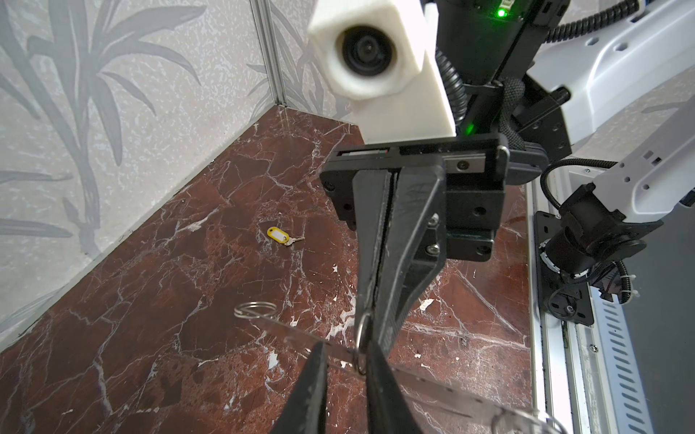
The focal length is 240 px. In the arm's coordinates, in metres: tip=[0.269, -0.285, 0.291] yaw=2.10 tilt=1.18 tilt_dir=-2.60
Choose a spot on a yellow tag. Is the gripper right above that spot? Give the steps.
Yellow tag: at (276, 234)
Where the gripper would land: (350, 415)
Error right in the picture ≈ -0.136 m
Error up in the picture ≈ 0.260 m
Picture right, in the arm's axes = (cos(yaw), sin(yaw)) = (cos(2.10), sin(2.10)) = (-0.505, 0.863)
Picture up, in the arm's axes = (-sin(yaw), cos(yaw)) = (-0.863, -0.505)
Move = error right * picture right + error up * picture up = -0.136 * (-0.505, 0.863) + 0.260 * (-0.863, -0.505) = (-0.156, -0.249) m
New position = tip + move = (0.269, -0.285) + (-0.156, -0.249) = (0.113, -0.534) m
Length of the move = sqrt((-0.156)^2 + (-0.249)^2) = 0.294 m
Lined up (within 0.02 m)? 0.294 >= 0.02, so no
